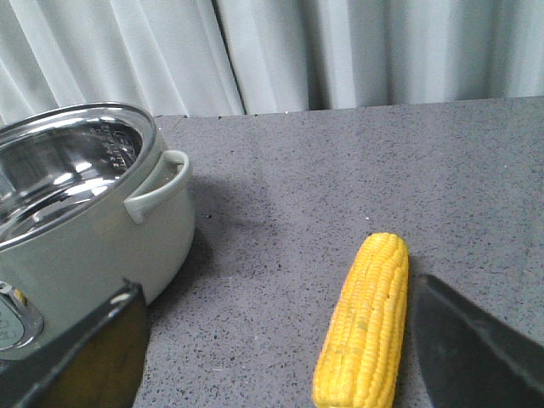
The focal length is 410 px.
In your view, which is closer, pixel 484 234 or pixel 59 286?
pixel 59 286

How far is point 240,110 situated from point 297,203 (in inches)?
10.85

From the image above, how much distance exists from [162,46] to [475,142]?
0.467 meters

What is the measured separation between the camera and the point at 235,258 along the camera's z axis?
0.423 m

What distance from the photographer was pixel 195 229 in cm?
47.4

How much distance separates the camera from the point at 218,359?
33.5 centimetres

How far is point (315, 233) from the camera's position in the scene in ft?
1.409

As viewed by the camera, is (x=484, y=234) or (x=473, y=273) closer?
(x=473, y=273)

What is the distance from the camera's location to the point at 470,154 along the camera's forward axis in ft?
1.587

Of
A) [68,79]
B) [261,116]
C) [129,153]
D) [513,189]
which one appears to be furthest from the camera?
[68,79]

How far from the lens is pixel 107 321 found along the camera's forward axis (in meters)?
0.091

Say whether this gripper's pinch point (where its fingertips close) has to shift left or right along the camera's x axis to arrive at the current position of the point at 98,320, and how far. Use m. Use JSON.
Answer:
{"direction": "left", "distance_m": 0.040}

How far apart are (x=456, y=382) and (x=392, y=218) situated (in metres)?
0.356

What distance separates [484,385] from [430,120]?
53.5cm

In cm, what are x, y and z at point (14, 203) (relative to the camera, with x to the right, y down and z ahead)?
(-29.5, 0.9, 47.3)

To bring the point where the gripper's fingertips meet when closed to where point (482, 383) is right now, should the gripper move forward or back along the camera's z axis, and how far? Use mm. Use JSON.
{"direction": "back", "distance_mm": 46}

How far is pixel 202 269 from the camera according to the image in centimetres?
41.9

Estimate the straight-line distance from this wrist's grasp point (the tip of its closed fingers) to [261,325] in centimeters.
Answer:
24.8

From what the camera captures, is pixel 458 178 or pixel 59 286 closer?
pixel 59 286

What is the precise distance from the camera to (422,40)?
574 mm

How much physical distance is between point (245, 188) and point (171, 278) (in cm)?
16.6

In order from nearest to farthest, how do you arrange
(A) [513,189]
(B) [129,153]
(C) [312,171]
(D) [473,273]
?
(D) [473,273], (A) [513,189], (B) [129,153], (C) [312,171]

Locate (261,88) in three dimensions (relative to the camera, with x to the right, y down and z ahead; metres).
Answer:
(-0.022, -0.168, 0.656)

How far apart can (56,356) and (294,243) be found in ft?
1.152

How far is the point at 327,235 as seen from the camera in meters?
0.424

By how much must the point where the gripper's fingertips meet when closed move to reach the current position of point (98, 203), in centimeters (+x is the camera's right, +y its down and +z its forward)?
(-13.0, -2.6, 18.8)

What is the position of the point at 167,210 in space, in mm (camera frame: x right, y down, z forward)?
(-94, 13, 365)
